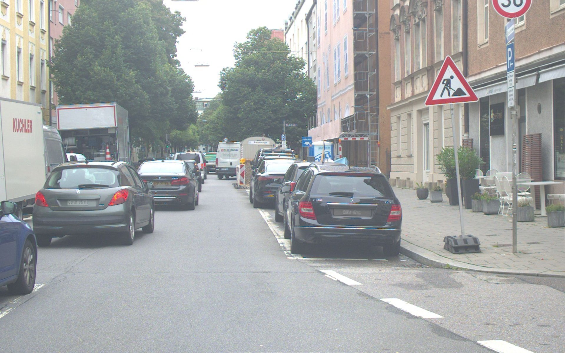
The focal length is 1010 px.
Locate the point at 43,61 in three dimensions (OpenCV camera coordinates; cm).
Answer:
(-1434, -672, 6097)

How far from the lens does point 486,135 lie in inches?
1243

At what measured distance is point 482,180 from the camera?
26213 millimetres

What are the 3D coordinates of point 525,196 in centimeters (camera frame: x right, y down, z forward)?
(557, 54, 2291)

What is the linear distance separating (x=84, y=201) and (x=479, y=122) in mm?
18283

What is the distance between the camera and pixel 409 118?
46.2m

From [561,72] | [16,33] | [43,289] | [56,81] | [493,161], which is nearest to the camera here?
[43,289]

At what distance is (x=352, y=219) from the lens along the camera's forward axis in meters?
15.5

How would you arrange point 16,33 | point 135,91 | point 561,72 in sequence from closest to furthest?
point 561,72 < point 16,33 < point 135,91

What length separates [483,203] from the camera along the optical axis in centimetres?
2470

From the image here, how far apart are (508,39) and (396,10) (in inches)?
886

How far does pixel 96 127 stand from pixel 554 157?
25114 mm

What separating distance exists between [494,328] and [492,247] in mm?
6969

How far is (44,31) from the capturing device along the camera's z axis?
61353 mm

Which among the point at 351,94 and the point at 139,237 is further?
the point at 351,94

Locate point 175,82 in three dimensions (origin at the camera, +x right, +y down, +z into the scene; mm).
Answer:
(-6497, -5518, 62166)

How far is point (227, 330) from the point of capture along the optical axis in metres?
9.01

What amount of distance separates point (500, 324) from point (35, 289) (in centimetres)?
512

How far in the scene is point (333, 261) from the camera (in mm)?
15295

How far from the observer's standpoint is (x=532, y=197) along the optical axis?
22.7m

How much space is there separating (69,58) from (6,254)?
52.1 meters

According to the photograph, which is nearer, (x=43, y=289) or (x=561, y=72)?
(x=43, y=289)

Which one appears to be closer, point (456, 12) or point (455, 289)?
point (455, 289)
